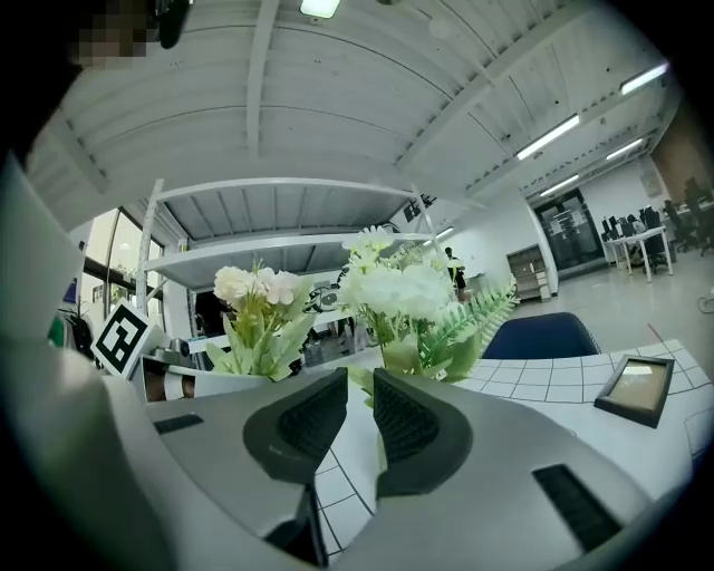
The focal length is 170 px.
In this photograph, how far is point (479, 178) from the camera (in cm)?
265.3

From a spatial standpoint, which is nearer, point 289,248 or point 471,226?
point 289,248

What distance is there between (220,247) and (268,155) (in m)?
1.465

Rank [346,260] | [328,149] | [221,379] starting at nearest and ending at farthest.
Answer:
1. [221,379]
2. [346,260]
3. [328,149]

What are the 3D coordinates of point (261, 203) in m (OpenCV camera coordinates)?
(-0.683, -0.581, 1.014)

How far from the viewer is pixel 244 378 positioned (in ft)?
0.415

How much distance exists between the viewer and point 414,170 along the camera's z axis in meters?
2.288

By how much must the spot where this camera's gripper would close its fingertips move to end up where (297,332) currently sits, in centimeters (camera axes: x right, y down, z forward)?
(-6.5, 0.1, 7.9)

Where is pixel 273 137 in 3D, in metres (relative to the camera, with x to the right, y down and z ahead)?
(-0.872, -1.522, 1.278)

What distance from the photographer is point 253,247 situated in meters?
0.739

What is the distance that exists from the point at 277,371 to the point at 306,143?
2.183 meters

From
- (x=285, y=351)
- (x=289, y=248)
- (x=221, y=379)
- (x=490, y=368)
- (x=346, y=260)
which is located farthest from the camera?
(x=346, y=260)

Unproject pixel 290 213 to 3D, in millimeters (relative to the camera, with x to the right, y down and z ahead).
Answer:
(-548, -582, 1229)

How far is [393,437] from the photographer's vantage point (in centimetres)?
7.9

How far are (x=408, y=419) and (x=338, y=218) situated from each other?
159.3 cm

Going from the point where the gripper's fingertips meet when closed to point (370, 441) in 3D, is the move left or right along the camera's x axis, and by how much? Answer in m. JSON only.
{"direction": "right", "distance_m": 0.030}

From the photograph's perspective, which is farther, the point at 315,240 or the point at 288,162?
the point at 288,162

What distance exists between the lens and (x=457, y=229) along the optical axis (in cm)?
417.8

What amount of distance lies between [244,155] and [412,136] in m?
1.984

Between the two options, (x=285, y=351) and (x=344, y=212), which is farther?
(x=344, y=212)

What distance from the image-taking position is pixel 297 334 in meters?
0.186

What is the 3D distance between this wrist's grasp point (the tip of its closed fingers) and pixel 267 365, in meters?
0.113

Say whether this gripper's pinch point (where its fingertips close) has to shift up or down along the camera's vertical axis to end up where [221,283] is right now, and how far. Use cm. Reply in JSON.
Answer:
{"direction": "up", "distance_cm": 5.6}

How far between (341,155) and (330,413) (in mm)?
2444

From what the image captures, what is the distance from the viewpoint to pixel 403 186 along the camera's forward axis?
222.1 cm

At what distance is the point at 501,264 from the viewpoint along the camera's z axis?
3.329 metres

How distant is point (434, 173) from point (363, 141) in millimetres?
1467
